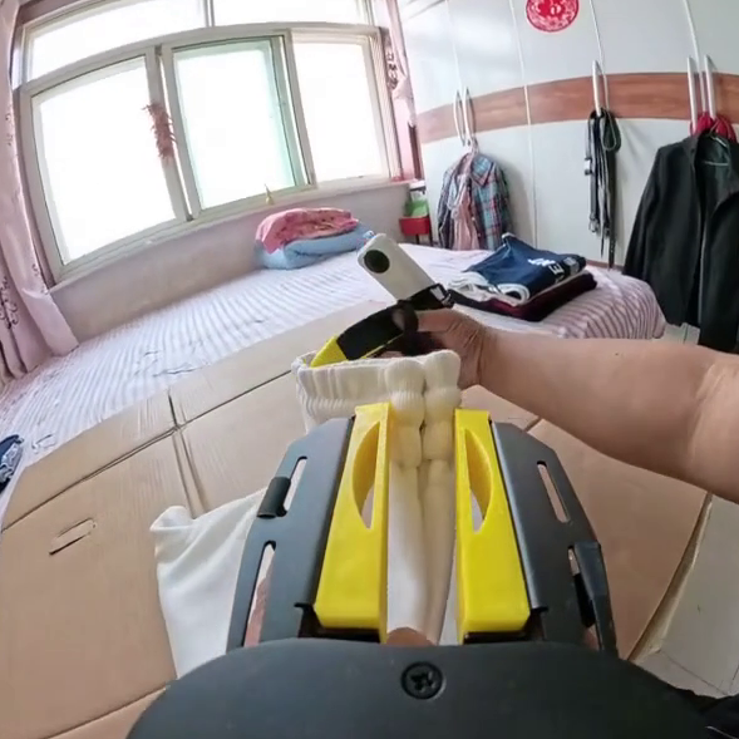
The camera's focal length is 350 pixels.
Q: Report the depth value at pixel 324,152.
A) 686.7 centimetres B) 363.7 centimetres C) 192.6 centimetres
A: B) 363.7 centimetres
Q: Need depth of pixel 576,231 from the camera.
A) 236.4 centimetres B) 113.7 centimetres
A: A) 236.4 centimetres
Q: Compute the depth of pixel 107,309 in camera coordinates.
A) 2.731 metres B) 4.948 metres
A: A) 2.731 metres
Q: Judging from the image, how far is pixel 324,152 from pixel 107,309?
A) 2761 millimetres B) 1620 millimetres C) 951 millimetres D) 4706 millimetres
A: A) 2761 millimetres
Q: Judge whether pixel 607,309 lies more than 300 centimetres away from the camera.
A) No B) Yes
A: A) No
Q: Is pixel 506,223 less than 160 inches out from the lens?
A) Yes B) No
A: A) Yes
